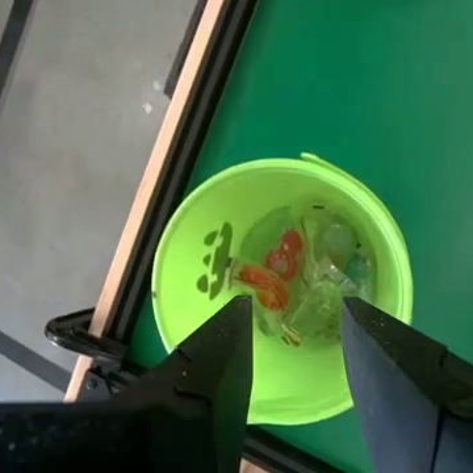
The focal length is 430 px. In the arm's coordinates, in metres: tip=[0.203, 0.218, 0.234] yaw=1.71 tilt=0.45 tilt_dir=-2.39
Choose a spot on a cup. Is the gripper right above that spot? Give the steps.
Cup: at (185, 237)
Spot straight below the gripper: (352, 271)
Error right in the image ≈ -0.099 m
Error up in the image ≈ 0.024 m
Image right, in the arm's axes = (cos(yaw), sin(yaw)) = (cos(1.71), sin(1.71)) = (-0.139, 0.990)
Image up, in the arm's axes = (-sin(yaw), cos(yaw)) = (-0.990, -0.139)
Move = error right × image right + error up × image up = -0.099 × (-0.139, 0.990) + 0.024 × (-0.990, -0.139) = (-0.010, -0.101) m
New position = tip + move = (0.203, 0.218) + (-0.010, -0.101) = (0.193, 0.117) m
Length of the move = √((-0.010)² + (-0.101)²) = 0.101 m
Lined up (within 0.02 m)? 0.101 ≥ 0.02, so no
